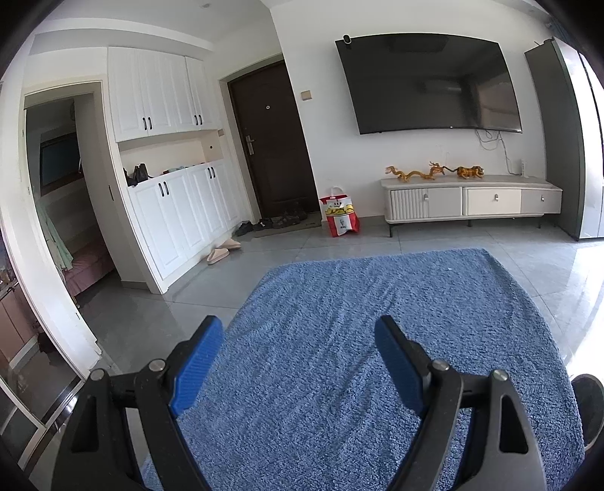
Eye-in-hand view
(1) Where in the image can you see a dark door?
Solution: (272, 143)
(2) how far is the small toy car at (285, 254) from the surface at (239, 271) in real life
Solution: I can't find the small toy car in this picture.
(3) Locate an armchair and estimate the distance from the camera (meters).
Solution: I don't see any armchair in this image.
